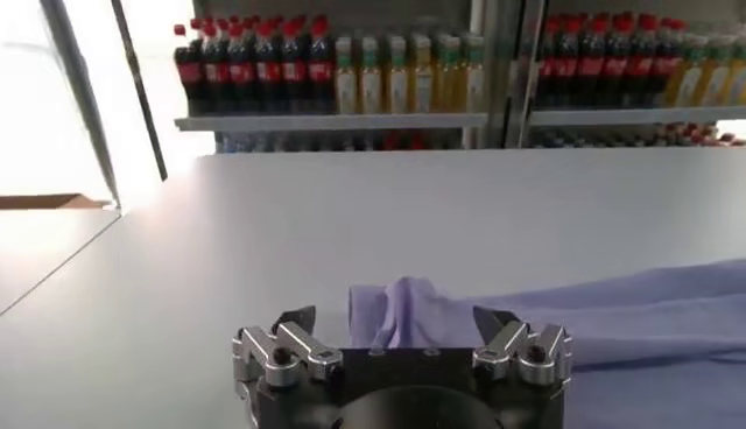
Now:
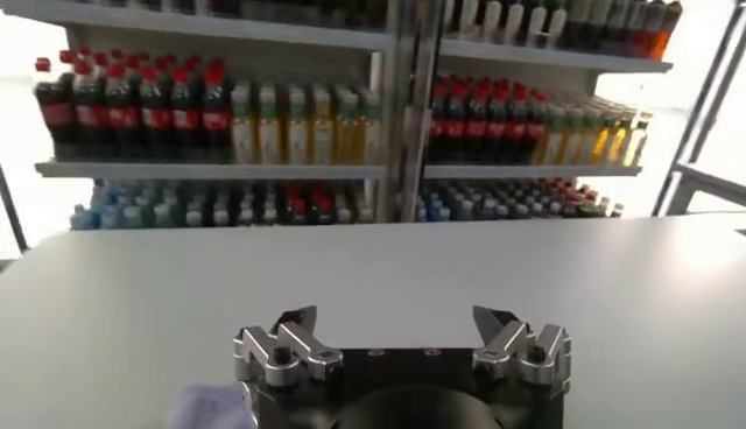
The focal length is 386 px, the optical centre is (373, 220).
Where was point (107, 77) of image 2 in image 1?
[229, 37]
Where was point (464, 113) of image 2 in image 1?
[578, 50]
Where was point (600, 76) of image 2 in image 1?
out of view
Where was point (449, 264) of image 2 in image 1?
[568, 181]
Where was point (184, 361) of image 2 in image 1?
[316, 243]
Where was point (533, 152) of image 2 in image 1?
[663, 91]
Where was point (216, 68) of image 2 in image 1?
[320, 22]
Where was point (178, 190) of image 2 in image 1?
[286, 143]
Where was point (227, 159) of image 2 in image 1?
[331, 110]
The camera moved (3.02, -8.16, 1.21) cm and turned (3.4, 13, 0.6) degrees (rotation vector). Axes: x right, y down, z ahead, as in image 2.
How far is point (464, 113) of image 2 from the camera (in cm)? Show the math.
In image 1: (578, 50)
Lens distortion: small
With the camera's turn undone = (578, 50) rotated by (-3.4, -13, -0.6) degrees = (472, 88)
Shift in y = 88 - 113 = -25 px
Pixels from centre = 88 - 220 = -132 px
Depth = (focal length * move down - pixels from centre * move ahead) / shift = (386 * (-8.16) - (-132) * 1.21) / (-25) = (-3149.76 - (-159.72)) / (-25) = -2990.04 / (-25) = 119.6 cm
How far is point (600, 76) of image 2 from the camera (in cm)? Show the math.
In image 1: out of view, so can't triangulate
Depth: about 158.6 cm
